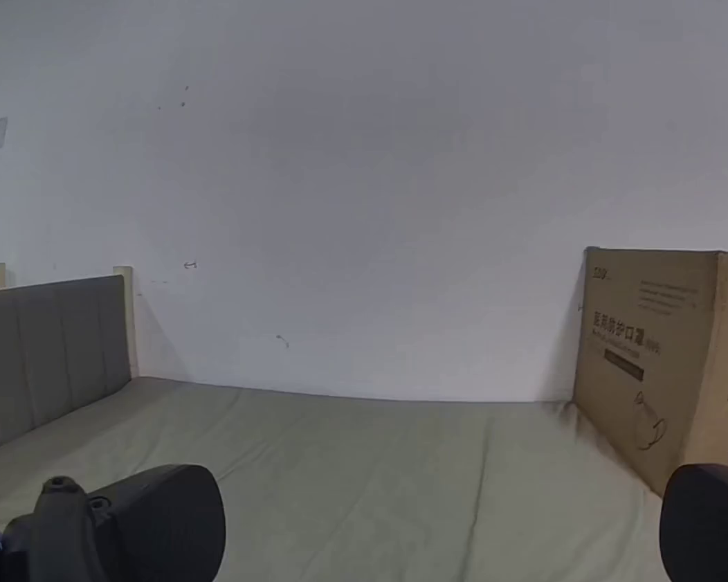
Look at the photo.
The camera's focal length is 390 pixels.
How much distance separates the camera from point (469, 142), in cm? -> about 106.9 cm
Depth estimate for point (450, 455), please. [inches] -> about 32.1 in
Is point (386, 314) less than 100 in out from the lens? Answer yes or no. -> yes
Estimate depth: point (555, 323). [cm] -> about 109.6 cm
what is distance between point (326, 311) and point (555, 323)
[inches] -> about 27.5 in
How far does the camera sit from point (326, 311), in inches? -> about 46.6 in
